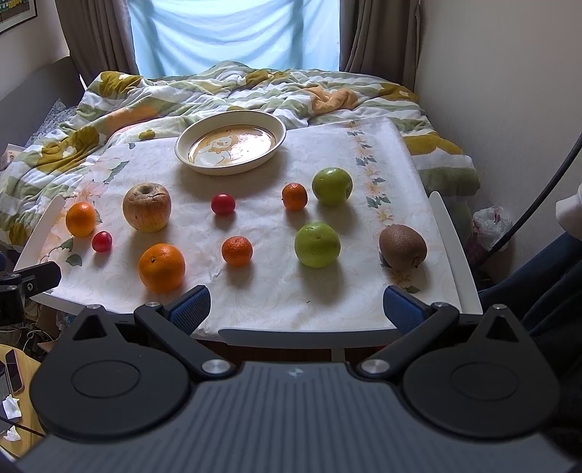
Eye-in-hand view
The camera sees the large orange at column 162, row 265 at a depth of 261 millimeters.
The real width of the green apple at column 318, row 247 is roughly 49 millimeters.
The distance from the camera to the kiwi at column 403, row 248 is 282 millimeters.
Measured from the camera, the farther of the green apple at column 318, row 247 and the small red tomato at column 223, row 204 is the small red tomato.
